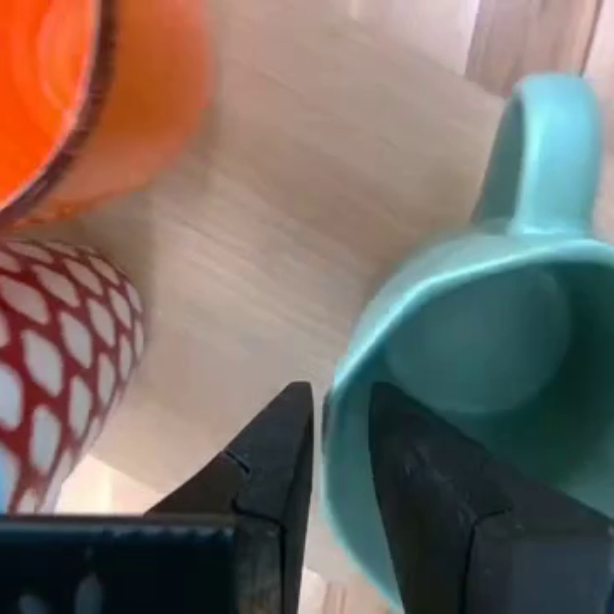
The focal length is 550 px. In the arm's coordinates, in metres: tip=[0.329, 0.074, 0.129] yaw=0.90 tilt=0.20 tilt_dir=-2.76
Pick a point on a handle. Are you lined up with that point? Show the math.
Handle: pixel (550, 127)
Going straight down, the gripper lands at: (372, 301)
Offset right in the picture: about 0.035 m
Offset up in the picture: about 0.054 m
Picture right, in the arm's axes = (cos(yaw), sin(yaw)) = (cos(0.90), sin(0.90)) = (0.622, 0.783)
Picture up, in the arm's axes = (-sin(yaw), cos(yaw)) = (-0.783, 0.622)
Move = offset right * picture right + offset up * picture up = 0.035 * (0.622, 0.783) + 0.054 * (-0.783, 0.622) = (-0.021, 0.061) m
Goal = tip + move = (0.329, 0.074) + (-0.021, 0.061) = (0.308, 0.135) m
Length of the move = sqrt((-0.021)^2 + 0.061^2) = 0.065 m
Lined up (within 0.02 m)? 0.065 >= 0.02, so no
